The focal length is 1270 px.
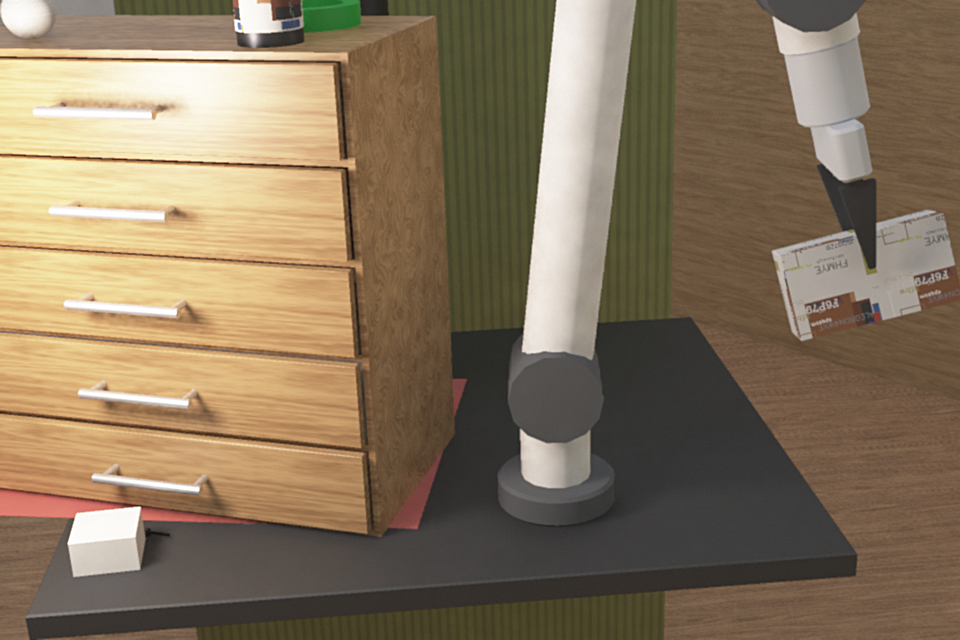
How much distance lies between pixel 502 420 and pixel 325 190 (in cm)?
52.0

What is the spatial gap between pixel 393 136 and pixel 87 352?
0.418 m

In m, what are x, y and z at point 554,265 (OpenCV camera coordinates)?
(0.078, -0.057, 1.321)

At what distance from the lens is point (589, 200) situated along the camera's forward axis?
4.244 feet

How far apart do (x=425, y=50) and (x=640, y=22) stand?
698mm

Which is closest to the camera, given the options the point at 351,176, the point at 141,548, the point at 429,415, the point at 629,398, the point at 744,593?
the point at 351,176

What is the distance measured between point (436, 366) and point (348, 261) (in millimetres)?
288

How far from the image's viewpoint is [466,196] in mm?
2088

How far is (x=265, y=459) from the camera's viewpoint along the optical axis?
138.4cm

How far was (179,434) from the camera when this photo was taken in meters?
1.415

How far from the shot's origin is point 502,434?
5.321 ft

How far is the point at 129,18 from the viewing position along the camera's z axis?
152.6cm

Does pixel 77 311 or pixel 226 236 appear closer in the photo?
pixel 226 236

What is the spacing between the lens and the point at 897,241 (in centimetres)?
131.3

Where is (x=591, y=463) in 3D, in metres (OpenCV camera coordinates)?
(0.129, 0.166, 1.462)

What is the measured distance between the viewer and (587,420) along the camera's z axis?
53.56 inches

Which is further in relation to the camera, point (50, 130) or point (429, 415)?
point (429, 415)
